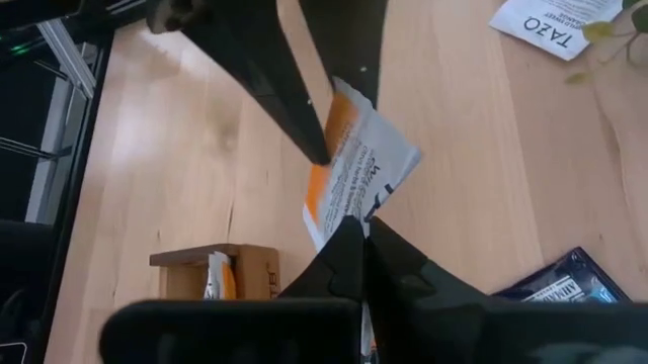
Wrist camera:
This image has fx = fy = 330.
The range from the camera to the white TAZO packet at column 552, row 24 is 23.1 centimeters.
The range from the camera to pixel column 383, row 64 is 28.2 centimeters.
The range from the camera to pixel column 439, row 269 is 6.9 centimeters.
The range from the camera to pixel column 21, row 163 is 189.0 centimeters.
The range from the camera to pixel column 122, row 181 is 37.2 centimeters.
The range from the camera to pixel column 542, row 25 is 23.4 centimeters.
